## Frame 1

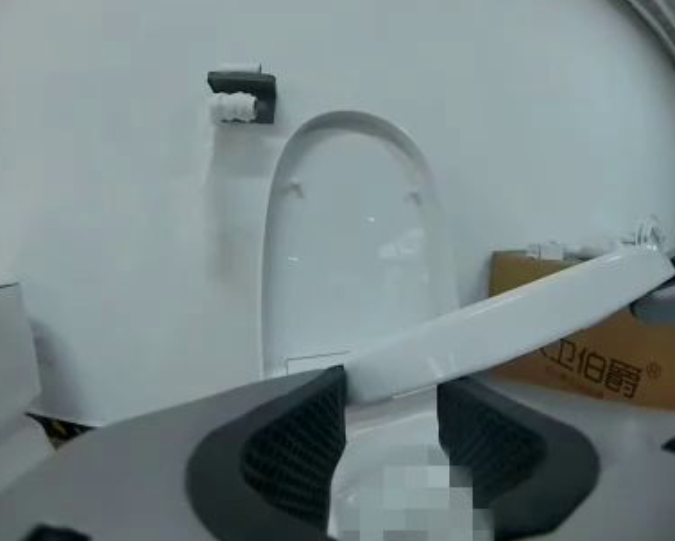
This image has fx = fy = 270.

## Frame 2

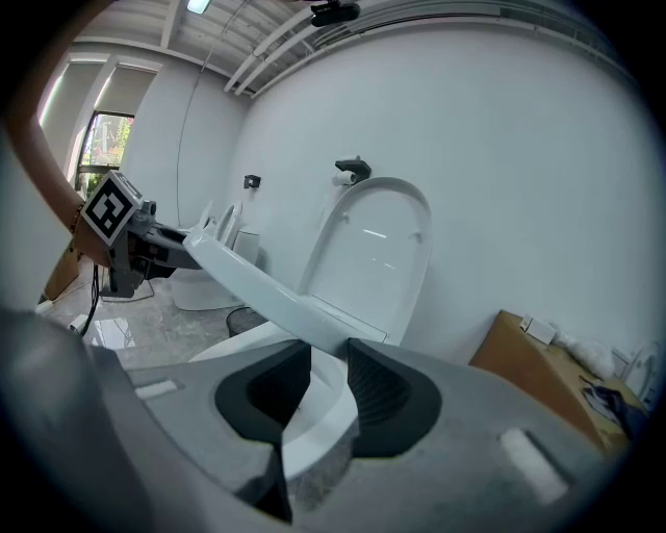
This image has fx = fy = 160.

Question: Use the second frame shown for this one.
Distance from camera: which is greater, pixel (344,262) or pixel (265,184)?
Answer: Pixel (265,184), it's more distant.

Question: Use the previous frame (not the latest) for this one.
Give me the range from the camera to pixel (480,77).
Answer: Looks like 28.8 inches.

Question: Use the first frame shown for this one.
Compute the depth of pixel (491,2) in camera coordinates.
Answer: I'd estimate 26.8 inches.

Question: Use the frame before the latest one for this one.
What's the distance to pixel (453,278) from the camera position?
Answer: Its depth is about 19.6 inches.

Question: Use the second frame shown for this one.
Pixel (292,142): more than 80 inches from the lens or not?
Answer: no

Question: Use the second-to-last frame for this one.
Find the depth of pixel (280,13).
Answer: 24.1 inches or so.

